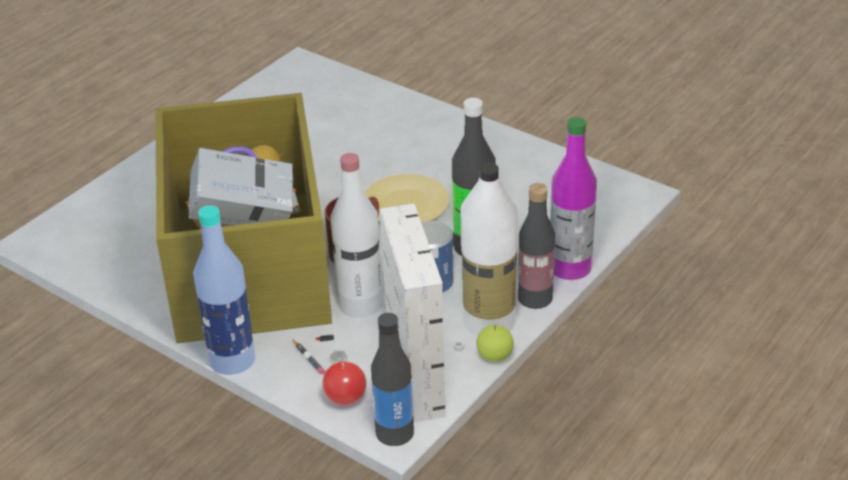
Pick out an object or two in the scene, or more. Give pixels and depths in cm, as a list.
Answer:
- bottle (536, 252): 224.0 cm

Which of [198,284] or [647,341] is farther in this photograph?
[647,341]

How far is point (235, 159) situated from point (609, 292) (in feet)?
4.521

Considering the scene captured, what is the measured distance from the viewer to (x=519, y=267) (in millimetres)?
2286

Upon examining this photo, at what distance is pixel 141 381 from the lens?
3162 mm

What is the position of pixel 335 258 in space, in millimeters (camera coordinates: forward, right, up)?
(2261, -145, -30)

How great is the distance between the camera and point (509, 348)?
7.198ft

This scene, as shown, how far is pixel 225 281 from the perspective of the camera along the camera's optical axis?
2100mm

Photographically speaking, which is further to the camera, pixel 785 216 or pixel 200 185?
pixel 785 216

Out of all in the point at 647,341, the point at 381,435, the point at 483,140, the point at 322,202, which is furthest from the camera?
the point at 647,341

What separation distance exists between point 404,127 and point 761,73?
173.7 centimetres

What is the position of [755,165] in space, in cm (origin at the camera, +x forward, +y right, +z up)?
(375.1, 90.3, 20.3)

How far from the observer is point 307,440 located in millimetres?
3002

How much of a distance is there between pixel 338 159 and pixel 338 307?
0.437 m

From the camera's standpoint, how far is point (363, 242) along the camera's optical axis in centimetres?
221.6

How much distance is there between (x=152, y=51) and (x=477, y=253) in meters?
2.438

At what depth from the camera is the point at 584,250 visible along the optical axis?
233.8 cm

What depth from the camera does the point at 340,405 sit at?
2.135m
